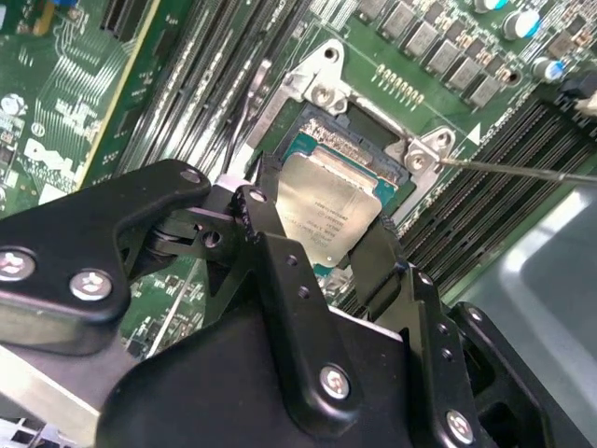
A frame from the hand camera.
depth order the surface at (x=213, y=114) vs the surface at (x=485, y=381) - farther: the surface at (x=213, y=114)
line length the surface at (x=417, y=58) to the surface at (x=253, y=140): 69 millimeters
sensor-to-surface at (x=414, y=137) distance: 145 millimeters
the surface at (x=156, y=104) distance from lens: 142 millimeters
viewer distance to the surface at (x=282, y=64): 136 millimeters
